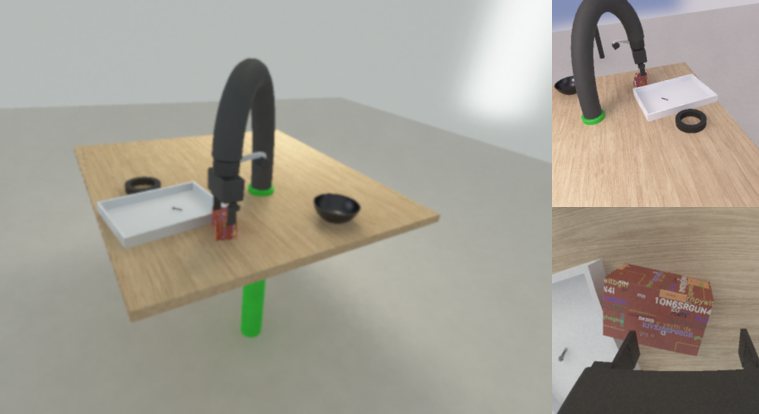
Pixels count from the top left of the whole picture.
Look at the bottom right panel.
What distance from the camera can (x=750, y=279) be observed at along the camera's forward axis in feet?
0.599

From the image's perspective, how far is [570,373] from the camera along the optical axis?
0.958ft

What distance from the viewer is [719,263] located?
0.599ft

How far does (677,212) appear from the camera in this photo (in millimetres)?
169

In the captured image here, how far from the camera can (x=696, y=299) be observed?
14.9cm

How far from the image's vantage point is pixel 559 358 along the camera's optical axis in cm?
27.2

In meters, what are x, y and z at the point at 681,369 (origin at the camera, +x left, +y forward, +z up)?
(-0.032, 0.250, -0.077)

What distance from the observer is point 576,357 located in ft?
0.892

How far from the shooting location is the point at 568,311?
0.238 m

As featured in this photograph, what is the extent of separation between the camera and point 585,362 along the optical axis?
0.894 feet
